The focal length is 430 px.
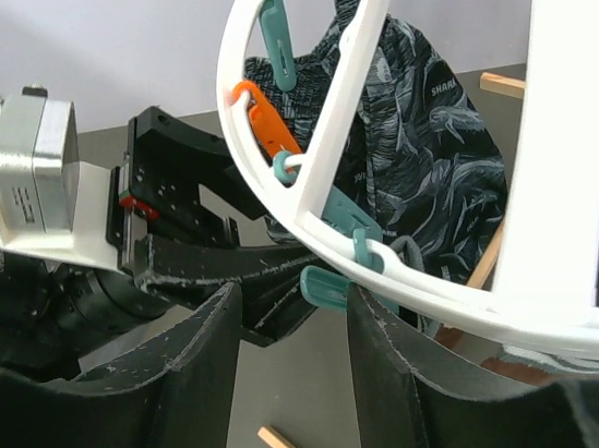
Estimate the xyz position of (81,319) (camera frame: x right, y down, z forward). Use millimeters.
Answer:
(-120, 53, 234)

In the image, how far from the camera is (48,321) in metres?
0.236

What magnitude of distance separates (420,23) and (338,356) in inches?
19.04

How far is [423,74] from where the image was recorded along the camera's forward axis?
35.1 cm

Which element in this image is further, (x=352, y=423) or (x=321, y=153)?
(x=352, y=423)

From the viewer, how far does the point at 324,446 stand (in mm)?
510

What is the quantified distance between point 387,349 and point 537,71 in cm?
11.9

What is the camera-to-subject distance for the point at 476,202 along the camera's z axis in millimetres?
489

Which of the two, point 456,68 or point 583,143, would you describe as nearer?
point 583,143

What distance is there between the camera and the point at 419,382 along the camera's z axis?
68 mm

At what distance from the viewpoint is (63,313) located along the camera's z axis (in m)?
0.234

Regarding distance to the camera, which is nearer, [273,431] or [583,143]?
[583,143]

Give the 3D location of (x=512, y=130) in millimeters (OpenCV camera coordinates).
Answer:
(307, -135, 612)

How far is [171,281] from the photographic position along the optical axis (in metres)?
0.178

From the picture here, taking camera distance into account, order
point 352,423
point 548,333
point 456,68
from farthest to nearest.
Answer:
point 456,68 > point 352,423 > point 548,333

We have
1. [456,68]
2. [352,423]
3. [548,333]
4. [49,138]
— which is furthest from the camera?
[456,68]

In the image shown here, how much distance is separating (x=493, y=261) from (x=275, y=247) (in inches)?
15.12

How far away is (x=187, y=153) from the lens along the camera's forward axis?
0.783ft

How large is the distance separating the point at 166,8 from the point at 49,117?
1.824 ft

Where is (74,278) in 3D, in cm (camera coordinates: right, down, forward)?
(-12.2, 3.0, 23.1)

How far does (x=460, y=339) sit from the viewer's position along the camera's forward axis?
20.11 inches

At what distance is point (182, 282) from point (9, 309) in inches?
4.30
